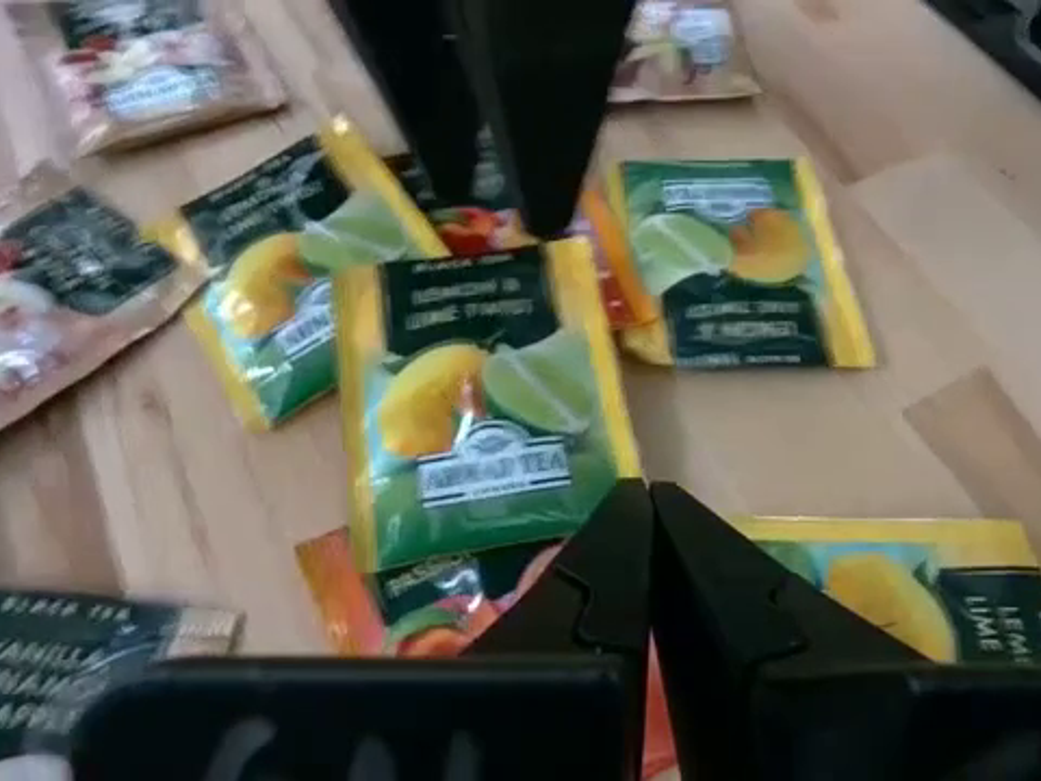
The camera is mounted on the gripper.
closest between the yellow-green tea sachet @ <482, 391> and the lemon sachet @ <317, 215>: yellow-green tea sachet
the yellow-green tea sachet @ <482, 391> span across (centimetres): 6.5
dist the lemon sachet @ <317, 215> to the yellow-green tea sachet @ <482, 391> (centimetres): 7.4
